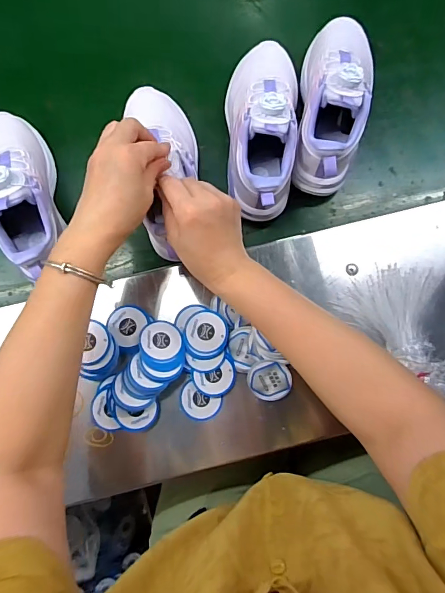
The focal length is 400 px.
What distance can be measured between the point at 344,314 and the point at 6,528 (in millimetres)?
380

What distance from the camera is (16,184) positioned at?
1.371 ft

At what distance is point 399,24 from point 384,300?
38.7 centimetres

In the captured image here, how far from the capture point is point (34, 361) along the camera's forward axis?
1.031 ft

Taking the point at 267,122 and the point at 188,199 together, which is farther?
the point at 267,122

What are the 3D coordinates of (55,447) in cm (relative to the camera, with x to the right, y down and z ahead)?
(-13.3, 12.1, 32.2)

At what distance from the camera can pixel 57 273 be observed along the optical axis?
337 mm

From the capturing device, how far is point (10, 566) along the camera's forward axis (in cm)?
24.0

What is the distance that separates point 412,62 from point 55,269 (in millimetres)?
533

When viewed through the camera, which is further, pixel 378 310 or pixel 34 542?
pixel 378 310

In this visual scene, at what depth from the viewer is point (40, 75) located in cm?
63.9

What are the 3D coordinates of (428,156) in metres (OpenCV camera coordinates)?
(0.270, -0.184, 0.528)

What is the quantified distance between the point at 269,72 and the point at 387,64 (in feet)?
0.59

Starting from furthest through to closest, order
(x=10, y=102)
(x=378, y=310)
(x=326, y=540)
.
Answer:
(x=10, y=102)
(x=378, y=310)
(x=326, y=540)

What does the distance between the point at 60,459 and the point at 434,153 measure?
1.834ft

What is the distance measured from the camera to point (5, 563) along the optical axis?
24.0 centimetres

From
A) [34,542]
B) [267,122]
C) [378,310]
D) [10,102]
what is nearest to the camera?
[34,542]

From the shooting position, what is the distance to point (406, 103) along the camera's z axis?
0.54 metres

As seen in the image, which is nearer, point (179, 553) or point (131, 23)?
point (179, 553)

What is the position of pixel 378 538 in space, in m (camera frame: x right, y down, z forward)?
(0.115, 0.179, 0.297)

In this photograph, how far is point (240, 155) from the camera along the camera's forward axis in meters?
0.46

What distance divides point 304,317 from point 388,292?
163 mm

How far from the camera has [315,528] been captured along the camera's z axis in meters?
0.32
